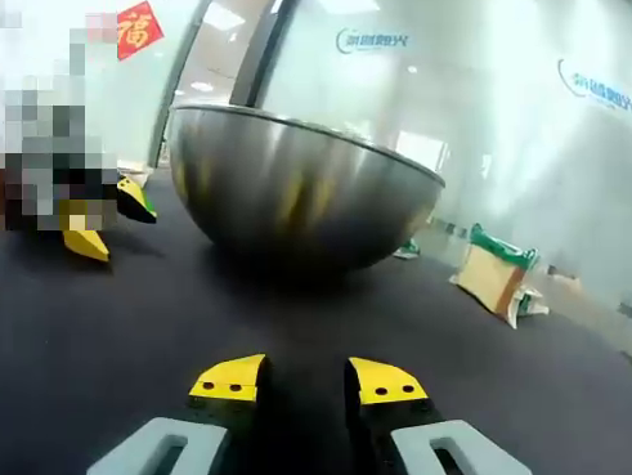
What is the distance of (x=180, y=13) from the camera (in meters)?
1.14

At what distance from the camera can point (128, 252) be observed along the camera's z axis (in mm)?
186

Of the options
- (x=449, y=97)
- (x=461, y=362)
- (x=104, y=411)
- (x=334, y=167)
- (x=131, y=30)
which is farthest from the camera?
(x=131, y=30)

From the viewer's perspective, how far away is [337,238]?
6.68 inches

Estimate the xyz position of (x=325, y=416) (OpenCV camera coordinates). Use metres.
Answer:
(0.005, 0.080, 0.103)

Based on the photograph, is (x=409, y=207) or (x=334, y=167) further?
(x=409, y=207)

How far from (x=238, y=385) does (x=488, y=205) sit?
59.3 cm

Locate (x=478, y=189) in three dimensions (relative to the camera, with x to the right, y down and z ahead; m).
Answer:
(0.354, -0.101, 0.512)

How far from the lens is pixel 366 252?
18.7cm

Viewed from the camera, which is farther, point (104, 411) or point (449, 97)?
point (449, 97)

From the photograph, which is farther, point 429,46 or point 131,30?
point 131,30

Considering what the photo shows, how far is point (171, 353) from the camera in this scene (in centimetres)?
11.1

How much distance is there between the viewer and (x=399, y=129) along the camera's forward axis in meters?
0.61

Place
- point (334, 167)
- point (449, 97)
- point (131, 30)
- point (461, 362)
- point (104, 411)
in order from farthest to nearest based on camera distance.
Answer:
1. point (131, 30)
2. point (449, 97)
3. point (461, 362)
4. point (334, 167)
5. point (104, 411)

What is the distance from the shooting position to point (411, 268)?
0.40 m

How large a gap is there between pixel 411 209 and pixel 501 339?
0.19 meters

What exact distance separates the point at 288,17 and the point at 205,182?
103.3 cm

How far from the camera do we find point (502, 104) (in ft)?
1.48

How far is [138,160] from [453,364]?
181.9cm

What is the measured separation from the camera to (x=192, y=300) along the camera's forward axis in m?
0.16

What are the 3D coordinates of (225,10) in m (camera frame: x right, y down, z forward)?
(-0.518, -1.346, 1.132)

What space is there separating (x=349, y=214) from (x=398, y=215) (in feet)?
0.12

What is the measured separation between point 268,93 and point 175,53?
3.414ft
